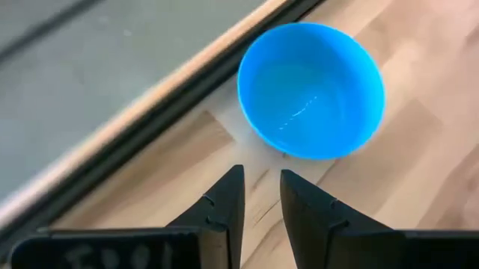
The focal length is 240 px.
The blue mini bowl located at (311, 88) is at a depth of 234 millimetres.
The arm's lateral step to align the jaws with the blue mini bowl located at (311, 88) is 57 millimetres to the right.
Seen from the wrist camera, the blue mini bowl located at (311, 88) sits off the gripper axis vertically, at 19 millimetres up.
